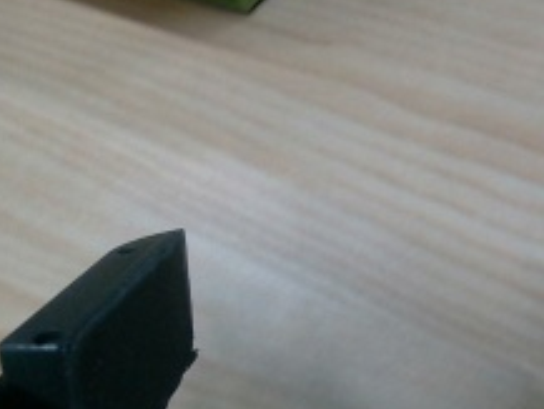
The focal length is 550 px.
Question: Can you tell how far the spot at pixel 277,292 is from the camera? Give it in cm. Answer in a sentence.
Answer: From where the picture was taken, the spot at pixel 277,292 is about 13 cm away.

Question: Can you tell how far the spot at pixel 487,262 is from the camera? Give it in cm. Answer in a sentence.
Answer: From where the picture was taken, the spot at pixel 487,262 is about 13 cm away.

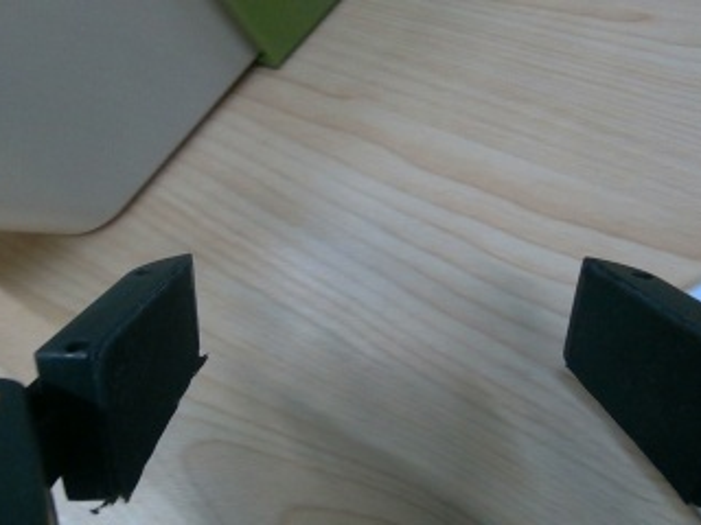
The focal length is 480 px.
Question: Can you tell how far the spot at pixel 594,191 is from the camera? Give it in cm. Answer in a sentence.
Answer: From where the picture was taken, the spot at pixel 594,191 is about 16 cm away.

Question: Can you tell how far the spot at pixel 699,66 is from the camera? Give it in cm. Answer in a sentence.
Answer: From where the picture was taken, the spot at pixel 699,66 is about 18 cm away.

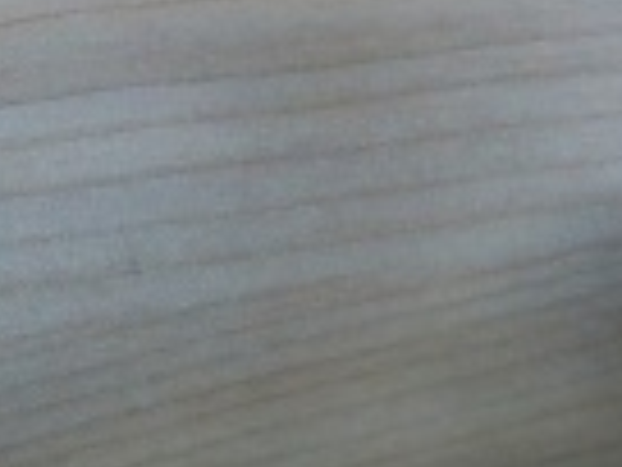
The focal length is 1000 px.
Question: Can you tell how far the spot at pixel 148,57 is from the camera? Give it in cm. Answer in a sentence.
Answer: From where the picture was taken, the spot at pixel 148,57 is about 11 cm away.

Question: Can you tell how far the spot at pixel 125,249 is from the camera? Give it in cm. Answer in a sentence.
Answer: From where the picture was taken, the spot at pixel 125,249 is about 10 cm away.

